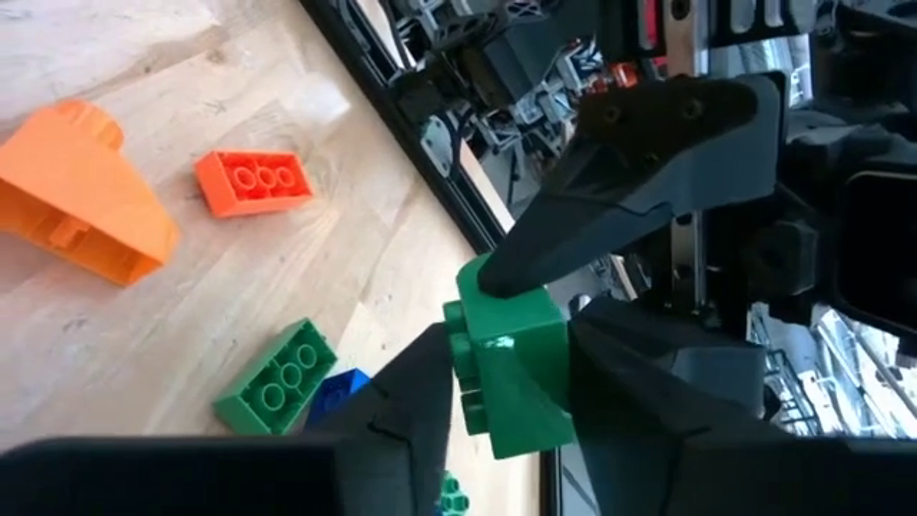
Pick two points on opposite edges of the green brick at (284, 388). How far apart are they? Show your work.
Real span ≈ 3.6 cm
Opposite edges: (253, 359), (304, 407)
Span in pixels = √((304 − 253)² + (407 − 359)²) = 70 px
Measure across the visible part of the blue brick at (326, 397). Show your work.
Real span ≈ 3.7 cm
Opposite edges: (308, 413), (358, 370)
Span in pixels = √((358 − 308)² + (413 − 370)²) = 66 px
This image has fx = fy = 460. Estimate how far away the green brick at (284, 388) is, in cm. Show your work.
Depth = focal length × real span / span in pixels = 460 × 3.6 / 70 = 23.7 cm
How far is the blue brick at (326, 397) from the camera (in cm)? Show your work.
Depth = focal length × real span / span in pixels = 460 × 3.7 / 66 = 25.8 cm
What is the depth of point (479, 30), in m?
0.409
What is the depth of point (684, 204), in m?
0.119
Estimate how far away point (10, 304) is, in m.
0.170
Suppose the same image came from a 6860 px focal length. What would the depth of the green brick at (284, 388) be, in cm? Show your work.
Depth = focal length × real span / span in pixels = 6860 × 3.6 / 70 = 352.8 cm
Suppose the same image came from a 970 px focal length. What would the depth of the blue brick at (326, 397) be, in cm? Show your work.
Depth = focal length × real span / span in pixels = 970 × 3.7 / 66 = 54.4 cm
